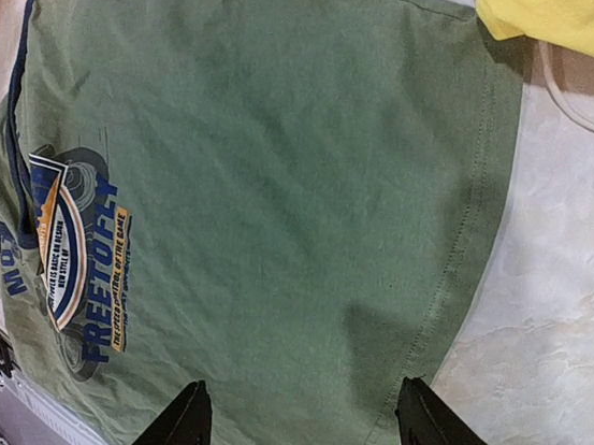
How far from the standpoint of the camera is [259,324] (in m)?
0.240

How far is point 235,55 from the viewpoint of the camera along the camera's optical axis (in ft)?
0.701

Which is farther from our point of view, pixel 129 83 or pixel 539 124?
pixel 129 83

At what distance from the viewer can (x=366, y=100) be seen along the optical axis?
0.192 meters

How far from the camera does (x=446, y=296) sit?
7.69 inches

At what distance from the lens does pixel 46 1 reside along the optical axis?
25.5cm

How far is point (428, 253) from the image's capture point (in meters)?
0.195

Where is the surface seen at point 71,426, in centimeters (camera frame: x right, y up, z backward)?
(-30.4, -27.7, -37.9)

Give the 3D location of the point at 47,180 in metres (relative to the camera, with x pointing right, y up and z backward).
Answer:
(-0.214, 0.035, -0.264)

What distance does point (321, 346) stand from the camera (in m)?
0.227

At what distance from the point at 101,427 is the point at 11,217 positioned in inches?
9.97

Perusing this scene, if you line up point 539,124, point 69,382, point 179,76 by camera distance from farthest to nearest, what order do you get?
point 69,382, point 179,76, point 539,124

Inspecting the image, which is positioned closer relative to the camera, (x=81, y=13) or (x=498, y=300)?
(x=498, y=300)

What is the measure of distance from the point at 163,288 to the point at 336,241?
0.141 metres

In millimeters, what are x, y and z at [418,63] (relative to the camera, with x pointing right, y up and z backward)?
(66, 86, -179)

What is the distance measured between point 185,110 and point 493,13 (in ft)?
0.637

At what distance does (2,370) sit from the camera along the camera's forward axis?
42.1 centimetres

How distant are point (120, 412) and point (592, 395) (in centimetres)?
41.1

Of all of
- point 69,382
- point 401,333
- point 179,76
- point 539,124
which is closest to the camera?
point 539,124

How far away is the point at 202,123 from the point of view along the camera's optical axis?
0.229m

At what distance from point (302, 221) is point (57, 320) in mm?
247

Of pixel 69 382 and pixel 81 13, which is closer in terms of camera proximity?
pixel 81 13

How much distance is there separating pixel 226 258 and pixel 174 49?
15.0cm
